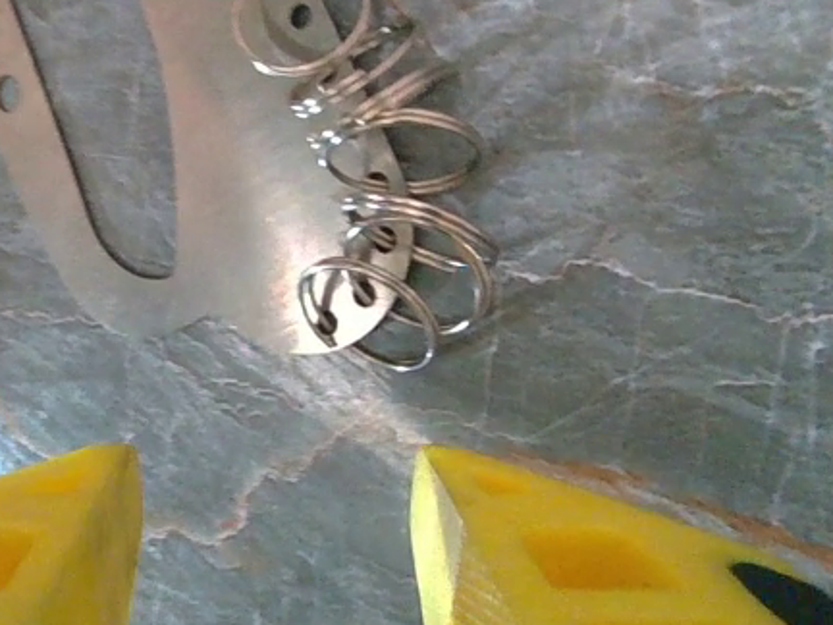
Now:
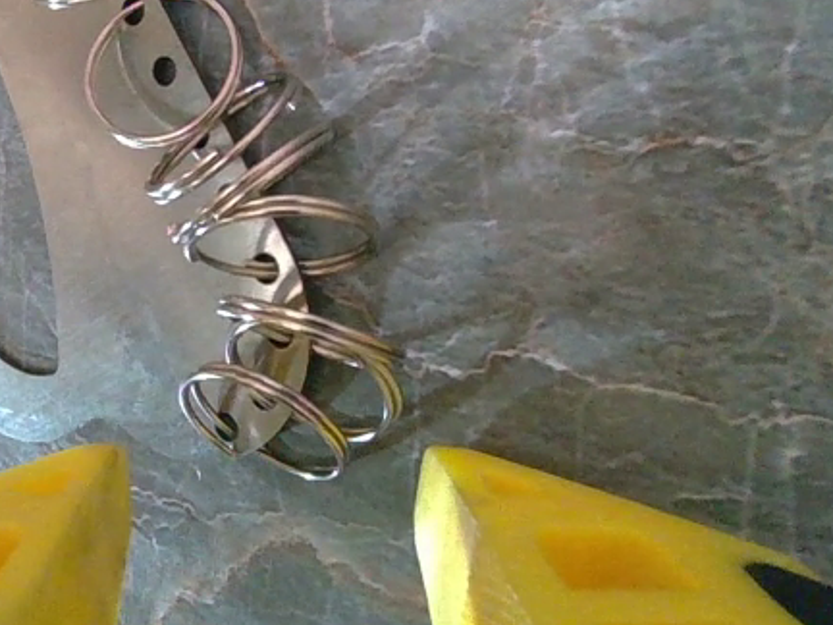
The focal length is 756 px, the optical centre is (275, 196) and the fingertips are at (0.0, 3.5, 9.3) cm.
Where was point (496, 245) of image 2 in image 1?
[579, 172]
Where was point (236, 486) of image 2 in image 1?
[328, 377]
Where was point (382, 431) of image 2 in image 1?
[468, 326]
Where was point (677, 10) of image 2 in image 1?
out of view
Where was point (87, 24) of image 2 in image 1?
out of view
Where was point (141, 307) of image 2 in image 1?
[256, 221]
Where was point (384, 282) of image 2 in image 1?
[478, 201]
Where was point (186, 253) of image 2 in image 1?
[320, 161]
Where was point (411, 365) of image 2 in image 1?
[497, 271]
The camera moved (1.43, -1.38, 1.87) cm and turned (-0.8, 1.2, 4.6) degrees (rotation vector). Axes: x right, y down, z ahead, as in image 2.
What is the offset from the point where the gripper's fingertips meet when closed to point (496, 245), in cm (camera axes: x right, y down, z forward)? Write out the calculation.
In image 1: (579, 172)
Lens distortion: small
Without the rotation = (579, 172) rotated by (0.8, -1.2, -4.6) degrees = (558, 138)
Parallax in y = 138 - 245 = -107 px
Pixels from centre = 138 - 196 = -58 px
Depth = (focal length * move down - pixels from centre * move ahead) / parallax = (756 * (-1.38) - (-58) * 1.87) / (-107) = (-1043.28 - (-108.46)) / (-107) = -934.82 / (-107) = 8.7 cm
Right of the camera = (x - centre x) * depth / focal length = (496 - 275) * 8.7 / 756 = 2.5 cm
Down from the camera = (y - centre y) * depth / focal length = (245 - 196) * 8.7 / 756 = 0.6 cm
From the fingertips = (right, down, depth) - fingertips = (2.5, 0.6, 8.7) - (0.0, 3.5, 9.3) = (2.5, -2.9, -0.6) cm
Between the fingers? no
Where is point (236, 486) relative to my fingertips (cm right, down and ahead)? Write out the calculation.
In image 1: (328, 377)
Lens distortion: small
Without the rotation = (328, 377) rotated by (0.8, -1.2, -4.6) degrees = (326, 361)
Parallax in y = 361 - 486 = -125 px
Pixels from centre = 361 - 196 = 165 px
Depth = (focal length * move down - pixels from centre * move ahead) / parallax = (756 * (-1.38) - 165 * 1.87) / (-125) = (-1043.28 - 308.55) / (-125) = -1351.83 / (-125) = 10.8 cm
Right of the camera = (x - centre x) * depth / focal length = (236 - 275) * 10.8 / 756 = -0.6 cm
Down from the camera = (y - centre y) * depth / focal length = (486 - 196) * 10.8 / 756 = 4.1 cm
From the fingertips = (right, down, depth) - fingertips = (-0.6, 4.1, 10.8) - (0.0, 3.5, 9.3) = (-0.6, 0.6, 1.5) cm
Between the fingers? maybe
